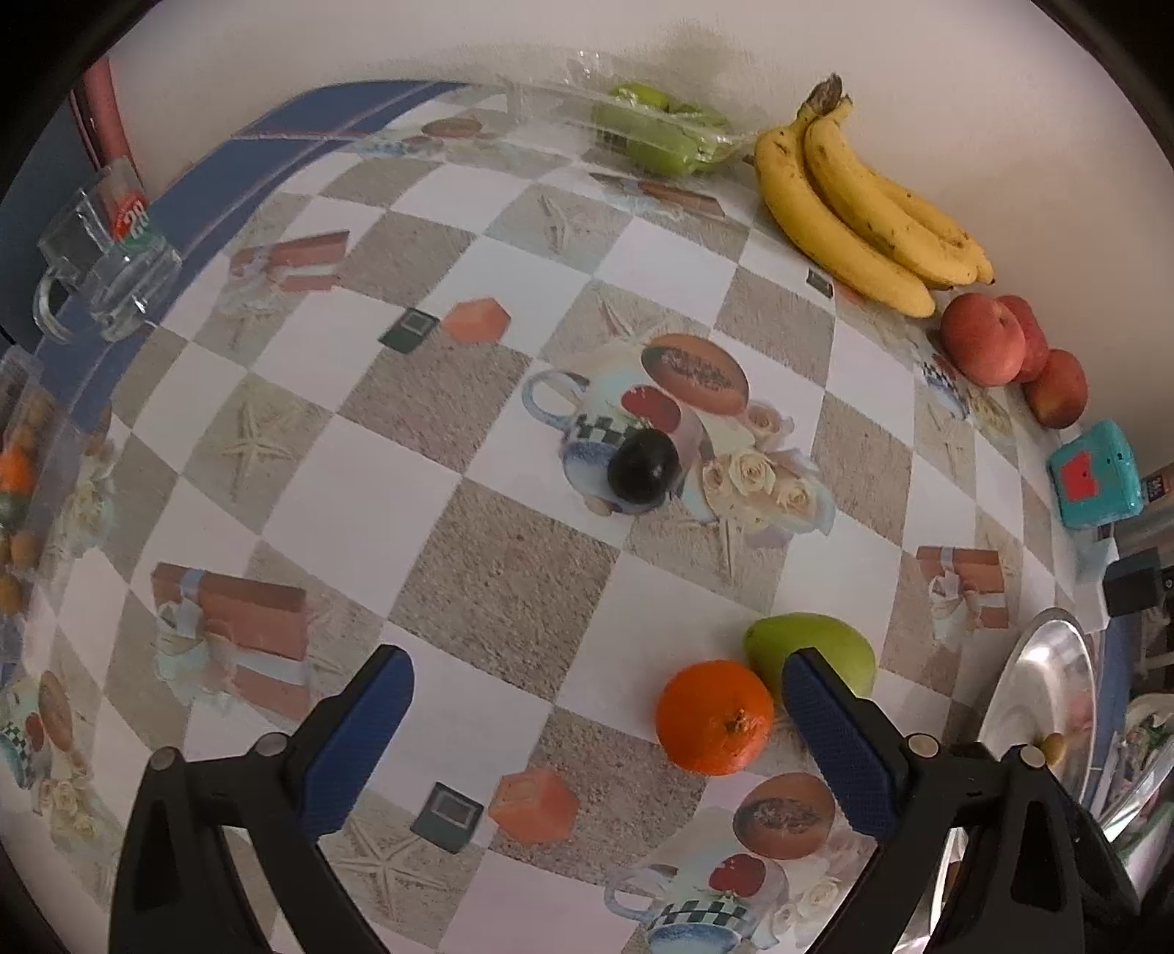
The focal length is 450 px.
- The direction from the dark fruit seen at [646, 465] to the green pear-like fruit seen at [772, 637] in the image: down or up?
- Down
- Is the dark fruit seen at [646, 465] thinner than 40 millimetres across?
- Yes
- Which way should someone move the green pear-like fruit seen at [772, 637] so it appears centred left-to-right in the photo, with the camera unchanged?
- Left
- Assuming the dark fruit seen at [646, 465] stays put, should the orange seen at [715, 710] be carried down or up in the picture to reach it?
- Up
